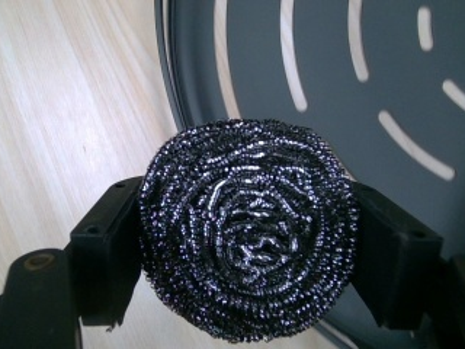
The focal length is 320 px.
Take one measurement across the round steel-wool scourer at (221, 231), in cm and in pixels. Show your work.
Physical span ~ 4.8 cm
Endpoints: (144, 231), (355, 231)
Span in pixels = 355 - 144 = 211 px
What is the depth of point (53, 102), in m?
0.202
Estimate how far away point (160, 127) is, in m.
0.197
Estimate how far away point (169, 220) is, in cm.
6.9
